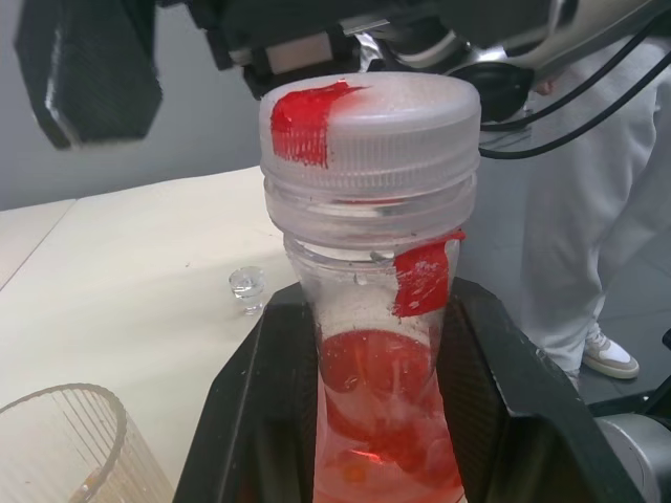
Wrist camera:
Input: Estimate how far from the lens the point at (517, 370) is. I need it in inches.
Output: 2.4
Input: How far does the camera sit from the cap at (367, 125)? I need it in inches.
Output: 2.3
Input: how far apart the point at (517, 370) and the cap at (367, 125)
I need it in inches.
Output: 1.7
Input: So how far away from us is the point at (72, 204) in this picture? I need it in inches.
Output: 23.1
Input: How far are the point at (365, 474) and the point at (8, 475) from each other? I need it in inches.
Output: 5.9
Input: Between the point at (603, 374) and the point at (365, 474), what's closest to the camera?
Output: point at (365, 474)
